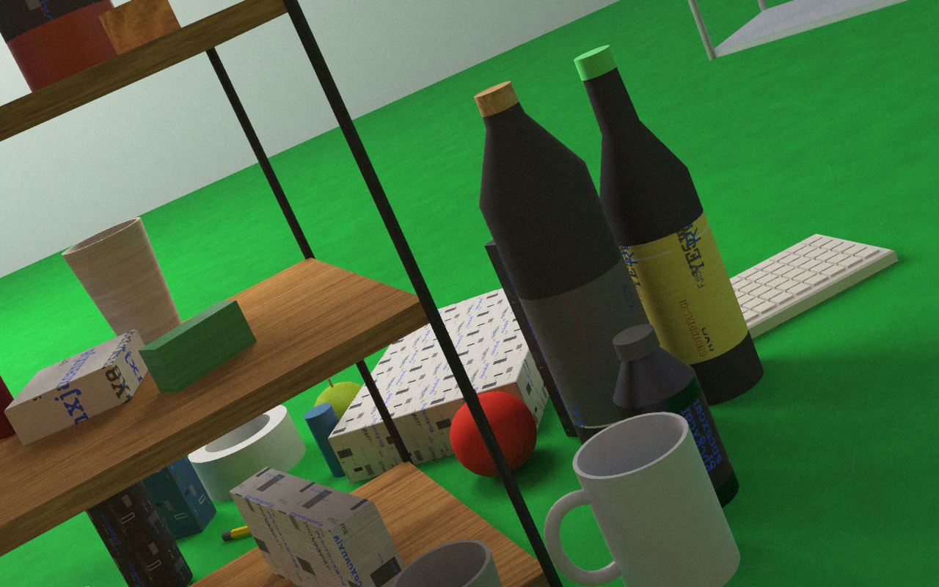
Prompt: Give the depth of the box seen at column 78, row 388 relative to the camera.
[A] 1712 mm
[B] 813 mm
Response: B

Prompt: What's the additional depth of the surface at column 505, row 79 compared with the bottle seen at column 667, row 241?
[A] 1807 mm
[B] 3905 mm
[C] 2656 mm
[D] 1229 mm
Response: C

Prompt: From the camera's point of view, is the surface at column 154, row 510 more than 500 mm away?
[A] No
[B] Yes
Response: B

